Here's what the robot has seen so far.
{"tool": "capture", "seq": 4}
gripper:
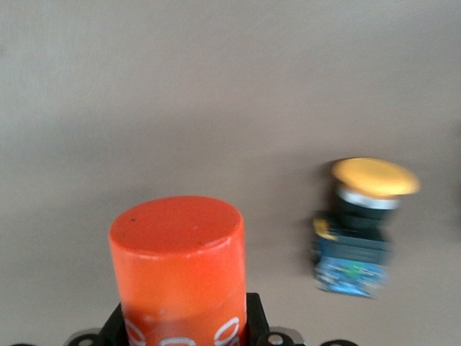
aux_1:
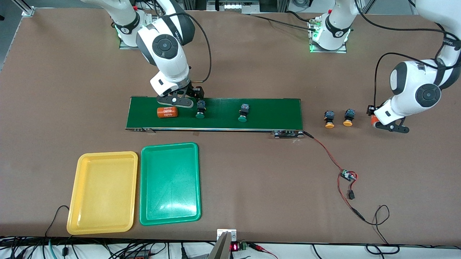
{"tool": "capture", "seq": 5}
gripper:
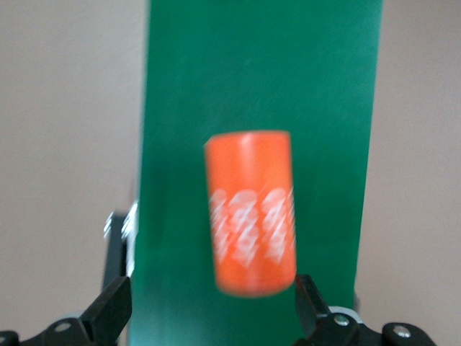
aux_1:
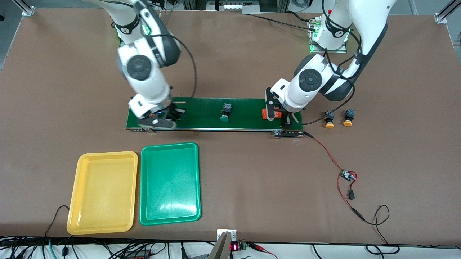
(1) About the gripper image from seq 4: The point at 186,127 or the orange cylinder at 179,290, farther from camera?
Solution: It's the point at 186,127.
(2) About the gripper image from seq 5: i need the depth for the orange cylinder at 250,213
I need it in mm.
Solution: The camera is 142mm from the orange cylinder at 250,213.
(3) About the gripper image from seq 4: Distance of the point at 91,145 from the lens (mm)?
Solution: Approximately 206mm.
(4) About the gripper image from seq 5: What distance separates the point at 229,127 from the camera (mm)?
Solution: It's roughly 176mm from the lens.
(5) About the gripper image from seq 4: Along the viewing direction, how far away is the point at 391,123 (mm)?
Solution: Its depth is about 197mm.
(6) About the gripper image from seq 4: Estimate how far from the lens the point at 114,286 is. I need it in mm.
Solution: I'd say 241mm.
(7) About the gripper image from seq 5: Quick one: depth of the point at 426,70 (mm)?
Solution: Looks like 260mm.
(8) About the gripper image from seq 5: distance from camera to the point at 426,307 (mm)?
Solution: I'd estimate 273mm.
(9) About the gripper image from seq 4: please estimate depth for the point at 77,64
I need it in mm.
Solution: 191mm from the camera.
